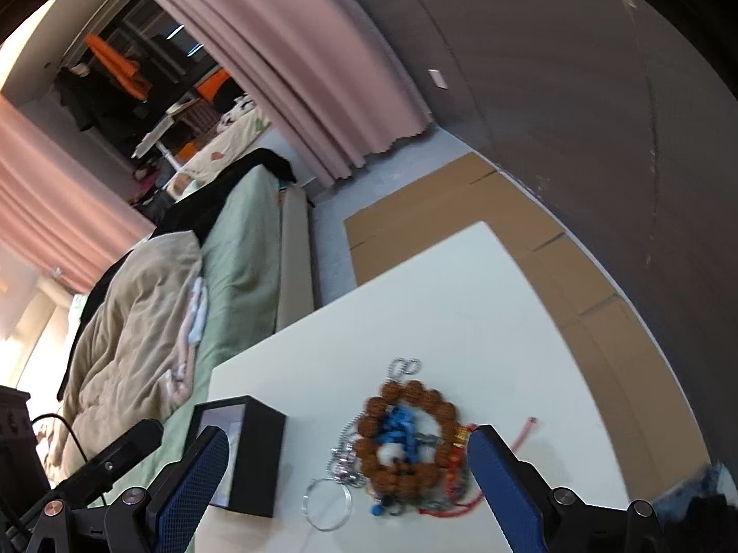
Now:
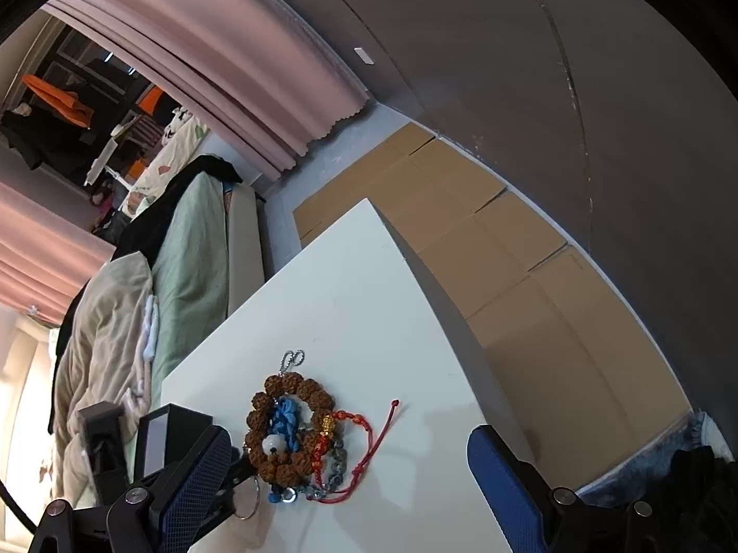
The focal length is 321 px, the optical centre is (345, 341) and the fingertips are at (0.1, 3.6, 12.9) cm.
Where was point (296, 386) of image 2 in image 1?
[421, 395]
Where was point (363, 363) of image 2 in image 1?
[492, 380]
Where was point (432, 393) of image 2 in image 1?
[566, 414]
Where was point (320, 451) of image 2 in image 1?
[457, 463]
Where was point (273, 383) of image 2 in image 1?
[395, 389]
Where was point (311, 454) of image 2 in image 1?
[440, 466]
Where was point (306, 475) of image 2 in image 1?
[427, 487]
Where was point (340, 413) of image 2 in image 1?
[472, 426]
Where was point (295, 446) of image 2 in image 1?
[414, 457]
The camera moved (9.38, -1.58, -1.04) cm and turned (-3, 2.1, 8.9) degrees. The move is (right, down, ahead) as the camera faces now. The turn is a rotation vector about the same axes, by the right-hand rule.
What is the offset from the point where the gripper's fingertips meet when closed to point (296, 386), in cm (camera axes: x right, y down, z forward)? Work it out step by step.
Match in image 1: (421, 395)
Lens distortion: small
Corrected for the turn = (421, 395) rotated by (3, -2.1, -8.9) degrees = (414, 366)
Disparity in x = 414 - 296 = 118 px
Pixels from centre = 414 - 345 = 69 px
Depth = (focal length * move right - pixels from centre * move ahead) / disparity = (321 * 9.38 - 69 * (-1.04)) / 118 = (3010.98 - (-71.76)) / 118 = 3082.74 / 118 = 26.1 cm
Right of the camera = (x - centre x) * depth / focal length = (296 - 345) * 26.1 / 321 = -4.0 cm
Down from the camera = (y - centre y) * depth / focal length = (386 - 341) * 26.1 / 321 = 3.7 cm
From the fingertips = (right, down, depth) - fingertips = (-4.0, 3.7, 26.1) - (0.1, 3.6, 12.9) = (-4.1, 0.1, 13.2) cm
If I closed now, would that point be between the fingertips? no
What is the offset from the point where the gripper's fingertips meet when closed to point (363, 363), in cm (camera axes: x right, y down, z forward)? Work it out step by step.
Match in image 1: (492, 380)
Lens distortion: too large to triangulate
Estimated depth ≈ 24.3 cm
Right of the camera = (x - centre x) * depth / focal length = (363 - 345) * 24.3 / 321 = 1.4 cm
Down from the camera = (y - centre y) * depth / focal length = (363 - 341) * 24.3 / 321 = 1.7 cm
From the fingertips = (right, down, depth) - fingertips = (1.4, 1.7, 24.3) - (0.1, 3.6, 12.9) = (1.3, -1.9, 11.4) cm
If I closed now, would that point be between the fingertips? no
